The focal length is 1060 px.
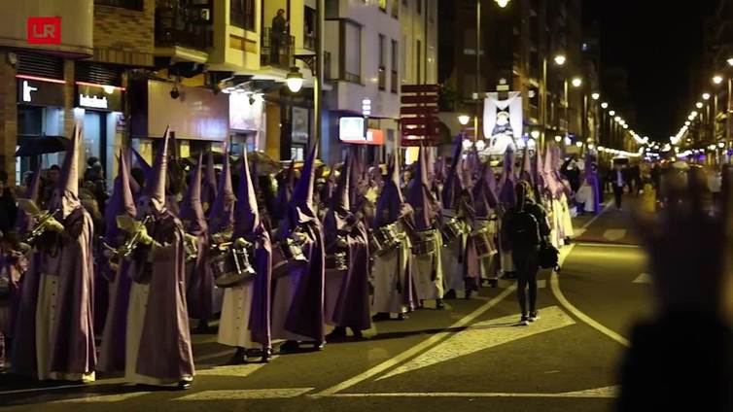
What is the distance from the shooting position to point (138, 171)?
553 inches

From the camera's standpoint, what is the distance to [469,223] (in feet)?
53.2

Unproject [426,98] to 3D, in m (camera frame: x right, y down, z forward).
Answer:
(1.64, -2.96, 29.06)

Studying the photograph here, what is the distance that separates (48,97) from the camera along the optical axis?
67.8ft

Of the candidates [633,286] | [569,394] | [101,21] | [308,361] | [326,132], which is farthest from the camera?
[326,132]

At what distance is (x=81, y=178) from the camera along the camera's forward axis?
1714cm

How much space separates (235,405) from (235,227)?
252cm

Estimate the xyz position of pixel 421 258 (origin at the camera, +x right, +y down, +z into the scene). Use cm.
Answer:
(75, 72, 1444)

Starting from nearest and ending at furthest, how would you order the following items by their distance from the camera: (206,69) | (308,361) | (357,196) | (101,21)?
1. (308,361)
2. (357,196)
3. (101,21)
4. (206,69)

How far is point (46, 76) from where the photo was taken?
20734mm

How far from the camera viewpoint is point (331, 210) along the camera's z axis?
12.2 meters

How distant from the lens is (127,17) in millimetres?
22344

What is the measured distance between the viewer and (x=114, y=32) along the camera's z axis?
22203 millimetres

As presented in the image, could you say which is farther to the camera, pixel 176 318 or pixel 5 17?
pixel 5 17

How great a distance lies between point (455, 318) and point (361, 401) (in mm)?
5298

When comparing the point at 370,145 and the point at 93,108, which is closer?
the point at 93,108

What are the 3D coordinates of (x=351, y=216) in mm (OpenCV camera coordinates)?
(-176, 119, 12352)

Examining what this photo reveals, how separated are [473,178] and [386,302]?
22.5ft

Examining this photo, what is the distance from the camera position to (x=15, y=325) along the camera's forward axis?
10.0m

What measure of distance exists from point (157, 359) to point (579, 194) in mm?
31228

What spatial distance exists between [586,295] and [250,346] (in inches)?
278

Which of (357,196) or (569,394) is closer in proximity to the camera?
(569,394)

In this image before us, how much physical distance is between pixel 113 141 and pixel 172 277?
1472 centimetres
